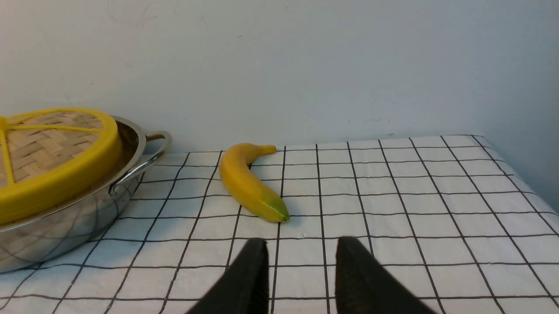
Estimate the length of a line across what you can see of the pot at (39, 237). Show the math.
True size: about 22.4 cm
Edges: (7, 271), (150, 133)
Apparent size = sqrt((150 - 7)^2 + (271 - 133)^2) = 199 px
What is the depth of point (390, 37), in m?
0.54
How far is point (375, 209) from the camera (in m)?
0.46
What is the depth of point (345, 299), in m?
0.10
